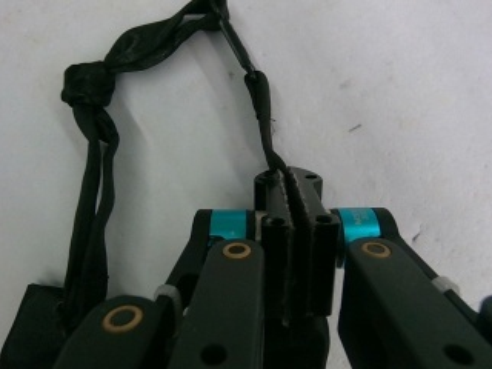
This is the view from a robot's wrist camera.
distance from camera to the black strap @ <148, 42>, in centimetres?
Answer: Roughly 11 cm.
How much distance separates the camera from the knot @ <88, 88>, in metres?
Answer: I'd say 0.11 m.
